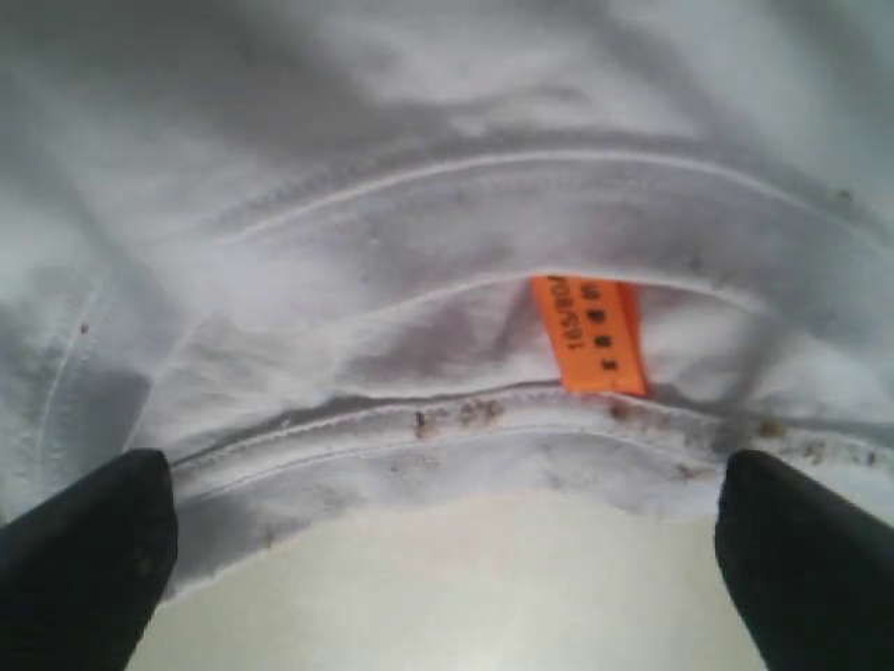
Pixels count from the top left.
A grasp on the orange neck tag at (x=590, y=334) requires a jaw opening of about 1.5 centimeters.
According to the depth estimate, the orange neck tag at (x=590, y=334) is 11.9 centimeters from the camera.
